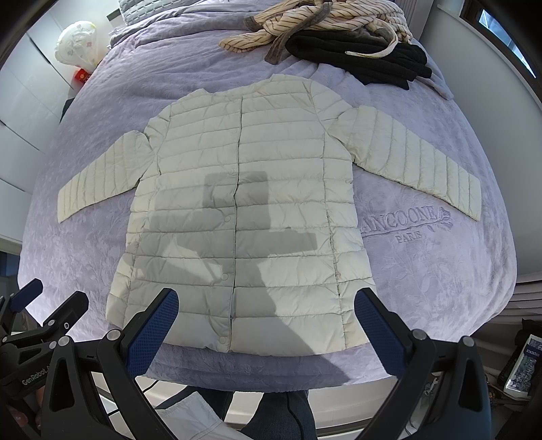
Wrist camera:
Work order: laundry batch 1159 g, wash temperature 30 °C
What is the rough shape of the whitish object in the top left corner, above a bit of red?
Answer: Round
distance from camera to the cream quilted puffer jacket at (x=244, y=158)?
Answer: about 0.348 m
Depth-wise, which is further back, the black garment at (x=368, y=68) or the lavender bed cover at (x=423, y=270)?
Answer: the black garment
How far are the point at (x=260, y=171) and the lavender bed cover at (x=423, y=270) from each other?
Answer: about 0.331 m
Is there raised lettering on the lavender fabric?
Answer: Yes
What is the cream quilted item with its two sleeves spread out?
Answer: A puffer jacket
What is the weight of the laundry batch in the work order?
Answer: 1159 g
